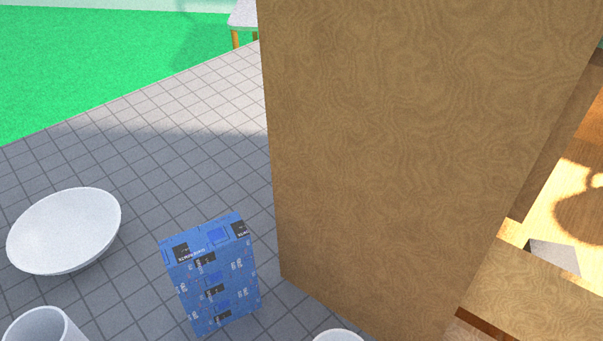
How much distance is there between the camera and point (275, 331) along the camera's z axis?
550mm

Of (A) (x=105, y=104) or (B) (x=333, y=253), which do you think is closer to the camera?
(B) (x=333, y=253)

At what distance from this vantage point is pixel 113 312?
57.1cm

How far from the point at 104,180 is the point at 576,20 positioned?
0.72 m

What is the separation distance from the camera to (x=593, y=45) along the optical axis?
207mm

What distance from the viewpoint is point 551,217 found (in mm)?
487

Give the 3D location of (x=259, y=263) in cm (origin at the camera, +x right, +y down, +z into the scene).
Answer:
(-6.2, 13.6, 62.2)

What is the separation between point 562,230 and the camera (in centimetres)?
47.4

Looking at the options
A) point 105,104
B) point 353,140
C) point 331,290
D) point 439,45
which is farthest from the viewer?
point 105,104

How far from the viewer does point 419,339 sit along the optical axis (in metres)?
0.47

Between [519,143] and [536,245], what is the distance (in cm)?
19.9

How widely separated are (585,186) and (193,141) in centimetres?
62.9

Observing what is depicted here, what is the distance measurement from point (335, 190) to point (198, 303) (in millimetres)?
223

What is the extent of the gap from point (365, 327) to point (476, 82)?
383 millimetres

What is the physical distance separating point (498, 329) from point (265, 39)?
438 millimetres

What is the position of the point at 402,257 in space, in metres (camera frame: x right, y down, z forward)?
(0.095, 0.083, 0.404)

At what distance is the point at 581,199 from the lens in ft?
1.66

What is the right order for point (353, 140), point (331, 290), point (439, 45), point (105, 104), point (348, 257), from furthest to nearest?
1. point (105, 104)
2. point (331, 290)
3. point (348, 257)
4. point (353, 140)
5. point (439, 45)

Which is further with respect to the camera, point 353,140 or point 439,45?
point 353,140

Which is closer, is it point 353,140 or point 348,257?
point 353,140

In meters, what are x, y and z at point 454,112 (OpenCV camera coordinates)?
(0.099, -0.038, 0.276)

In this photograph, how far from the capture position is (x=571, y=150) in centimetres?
56.5

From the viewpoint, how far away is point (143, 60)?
8.076 ft
